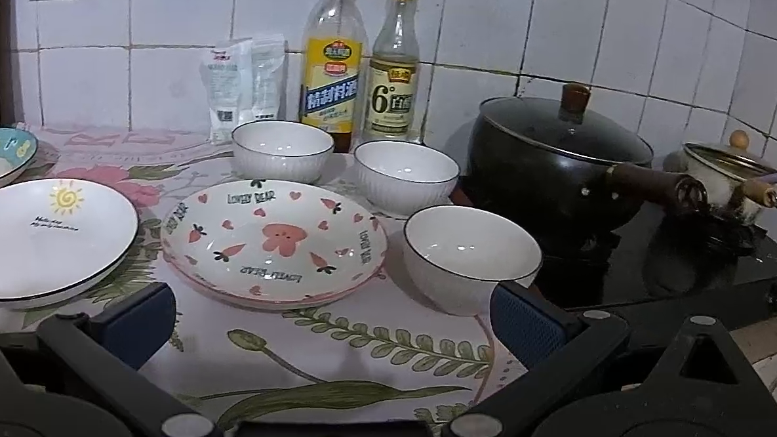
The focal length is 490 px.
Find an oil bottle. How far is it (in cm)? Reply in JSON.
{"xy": [333, 42], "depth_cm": 63.2}
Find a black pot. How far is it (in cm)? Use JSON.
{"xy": [552, 166], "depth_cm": 51.3}
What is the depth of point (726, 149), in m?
0.63
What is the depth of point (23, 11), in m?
0.60
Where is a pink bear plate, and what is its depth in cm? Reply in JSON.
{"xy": [253, 243], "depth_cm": 45.2}
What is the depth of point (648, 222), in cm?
68.8
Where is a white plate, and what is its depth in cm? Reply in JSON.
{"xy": [31, 243], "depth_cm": 40.5}
